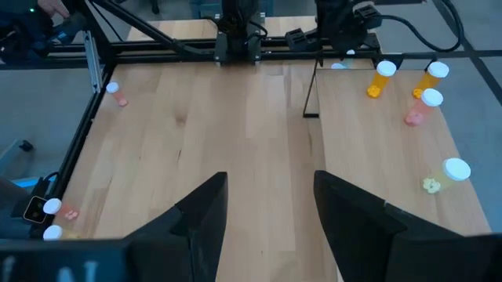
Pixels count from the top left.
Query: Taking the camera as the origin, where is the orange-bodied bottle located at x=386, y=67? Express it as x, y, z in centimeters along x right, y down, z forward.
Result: (20.6, -10.7, 37.5)
